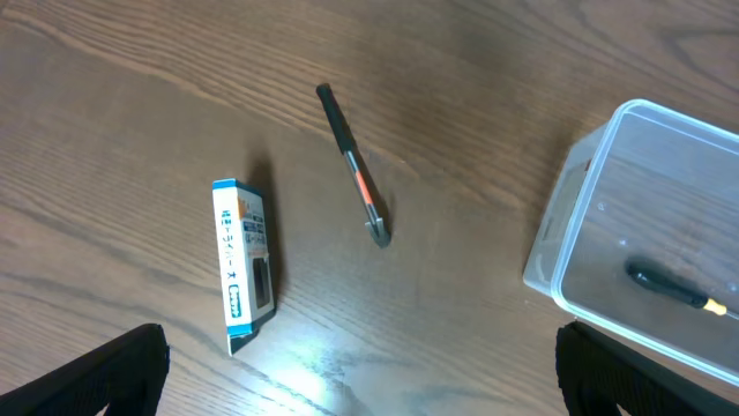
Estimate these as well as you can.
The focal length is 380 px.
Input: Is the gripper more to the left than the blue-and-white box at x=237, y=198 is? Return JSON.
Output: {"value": false}
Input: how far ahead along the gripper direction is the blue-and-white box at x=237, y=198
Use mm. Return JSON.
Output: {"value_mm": 224}
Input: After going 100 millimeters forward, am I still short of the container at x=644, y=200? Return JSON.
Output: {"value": true}
